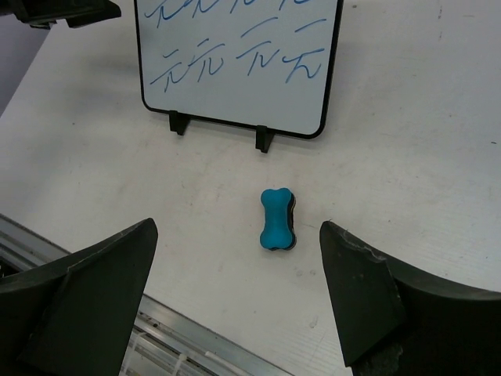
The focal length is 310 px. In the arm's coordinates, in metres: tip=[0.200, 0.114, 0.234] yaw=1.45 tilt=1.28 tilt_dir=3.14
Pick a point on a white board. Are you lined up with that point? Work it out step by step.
White board: at (243, 62)
Spot straight below the gripper: (317, 274)
Offset right in the image ≈ -0.058 m
Offset up in the image ≈ 0.249 m
Image right, in the arm's axes = (cos(yaw), sin(yaw)) = (cos(1.45), sin(1.45)) = (0.121, 0.993)
Image up, in the arm's axes = (-sin(yaw), cos(yaw)) = (-0.993, 0.121)
Move = offset right × image right + offset up × image up = -0.058 × (0.121, 0.993) + 0.249 × (-0.993, 0.121) = (-0.254, -0.027) m
New position = tip + move = (0.200, 0.114) + (-0.254, -0.027) = (-0.054, 0.087) m
Length of the move = √((-0.254)² + (-0.027)²) = 0.255 m
Lined up (within 0.02 m)? 0.255 ≥ 0.02, so no
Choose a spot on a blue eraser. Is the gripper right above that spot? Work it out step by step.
Blue eraser: at (279, 201)
Spot straight below the gripper: (317, 274)
Offset right in the image ≈ -0.034 m
Offset up in the image ≈ 0.081 m
Image right, in the arm's axes = (cos(yaw), sin(yaw)) = (cos(1.45), sin(1.45)) = (0.121, 0.993)
Image up, in the arm's axes = (-sin(yaw), cos(yaw)) = (-0.993, 0.121)
Move = offset right × image right + offset up × image up = -0.034 × (0.121, 0.993) + 0.081 × (-0.993, 0.121) = (-0.085, -0.024) m
New position = tip + move = (0.200, 0.114) + (-0.085, -0.024) = (0.115, 0.090) m
Length of the move = √((-0.085)² + (-0.024)²) = 0.088 m
Lined up (within 0.02 m)? 0.088 ≥ 0.02, so no
